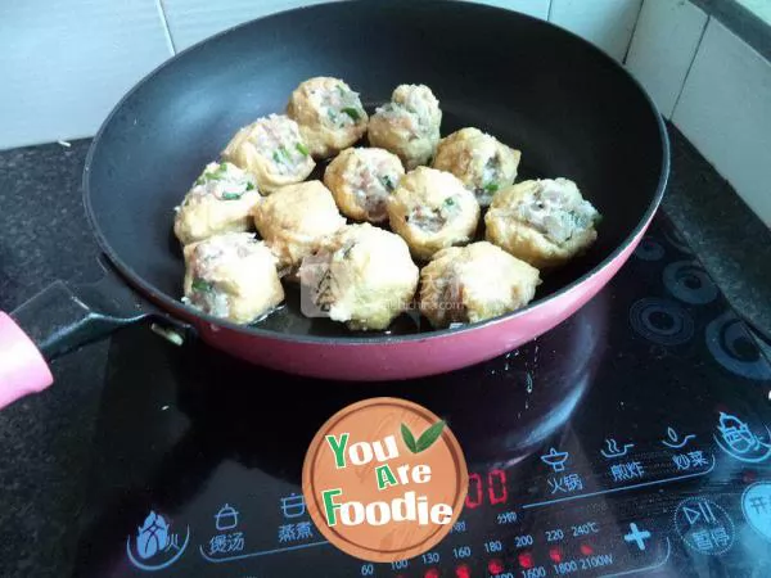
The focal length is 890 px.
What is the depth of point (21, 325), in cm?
33.8
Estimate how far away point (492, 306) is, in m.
0.402
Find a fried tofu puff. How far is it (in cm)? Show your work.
Location: (474, 284)
Edge pixels: (420, 293), (537, 274)
Size in pixels = √((537 - 420)² + (293 - 274)²) = 119 px
Actual size ≈ 5.5 cm
Distance = focal length × actual size / size in pixels = 890 × 5.5 / 119 = 41.1 cm
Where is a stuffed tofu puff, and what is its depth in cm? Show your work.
Location: (361, 276)
Edge pixels: (301, 267), (416, 285)
Size in pixels = √((416 - 301)² + (285 - 267)²) = 116 px
Actual size ≈ 5.5 cm
Distance = focal length × actual size / size in pixels = 890 × 5.5 / 116 = 42.2 cm
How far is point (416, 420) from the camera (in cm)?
39.1
